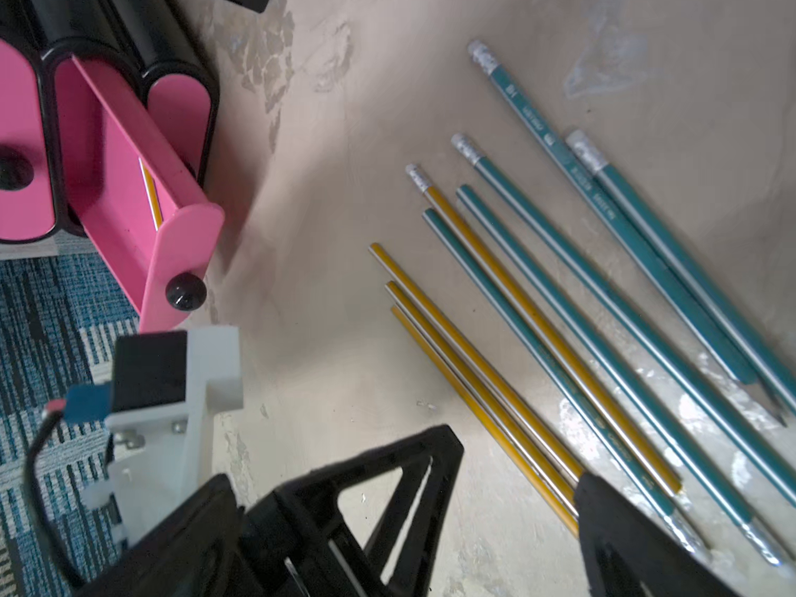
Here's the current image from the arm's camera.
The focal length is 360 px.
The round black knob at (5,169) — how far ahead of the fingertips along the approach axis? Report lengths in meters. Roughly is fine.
About 0.22m.
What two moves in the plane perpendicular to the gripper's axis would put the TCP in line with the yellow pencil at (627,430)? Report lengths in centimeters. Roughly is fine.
You'd move 9cm right and 3cm down.
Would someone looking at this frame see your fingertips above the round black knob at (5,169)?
No.
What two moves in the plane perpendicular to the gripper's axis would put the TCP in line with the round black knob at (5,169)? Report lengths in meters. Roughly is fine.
It's 0.31m left and 0.05m up.
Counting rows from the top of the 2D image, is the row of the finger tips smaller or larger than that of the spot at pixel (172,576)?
The row number is smaller for the finger tips.
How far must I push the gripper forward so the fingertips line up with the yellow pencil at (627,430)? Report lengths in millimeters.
51mm.
